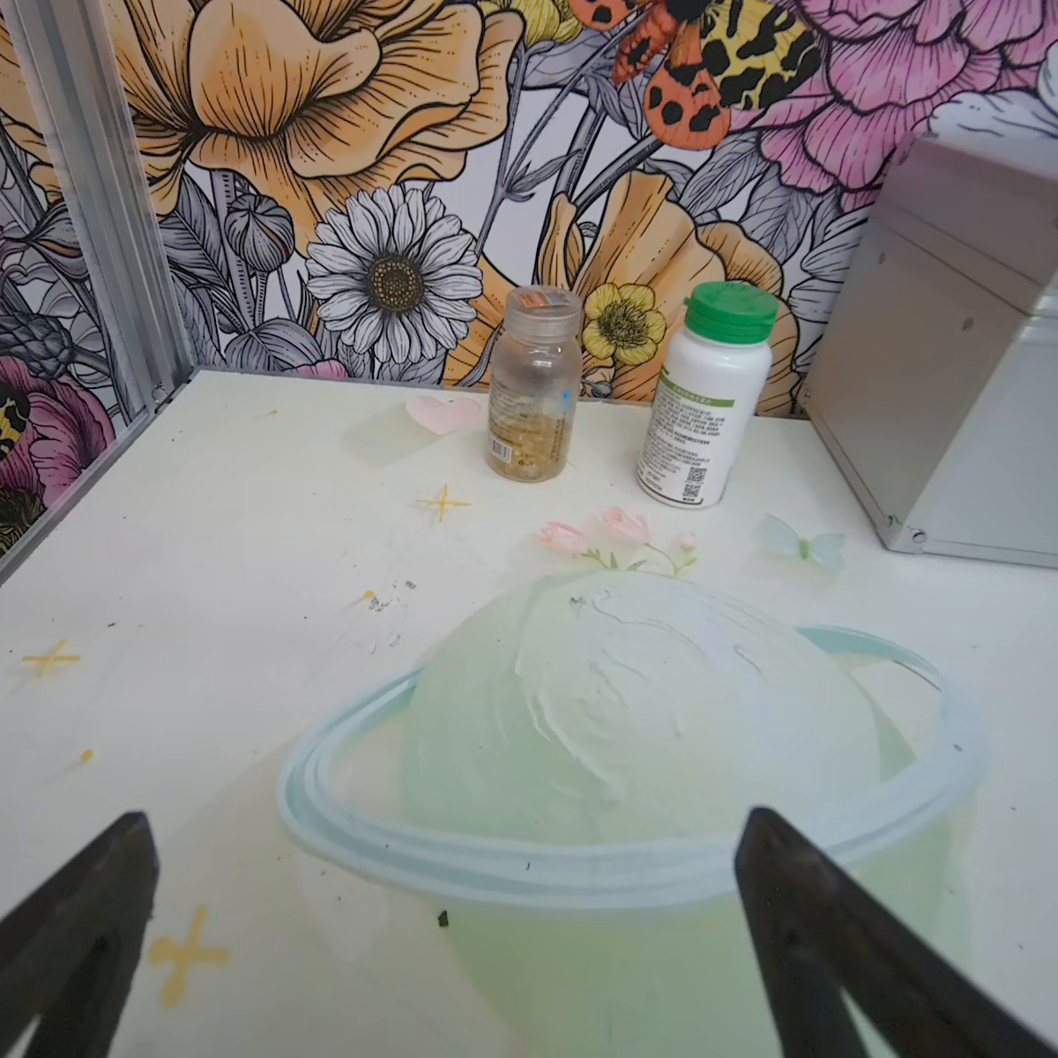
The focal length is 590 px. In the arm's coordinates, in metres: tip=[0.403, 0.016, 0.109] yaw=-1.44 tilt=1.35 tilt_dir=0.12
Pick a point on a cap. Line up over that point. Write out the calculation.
Cap: pixel (733, 310)
Spot straight below the gripper: (447, 1028)
Gap right in the picture ≈ 0.131 m
Gap up in the picture ≈ 0.227 m
Picture right, in the arm's axes = (cos(yaw), sin(yaw)) = (cos(-1.44), sin(-1.44)) = (0.130, -0.991)
Picture up, in the arm's axes = (-sin(yaw), cos(yaw)) = (0.991, 0.130)
Move = gap right × picture right + gap up × picture up = 0.131 × (0.130, -0.991) + 0.227 × (0.991, 0.130) = (0.242, -0.100) m
New position = tip + move = (0.403, 0.016) + (0.242, -0.100) = (0.645, -0.084) m
Distance to move = √(0.242² + (-0.100)²) = 0.262 m
Lined up before moving (within 0.02 m)? 0.262 ≥ 0.02, so no
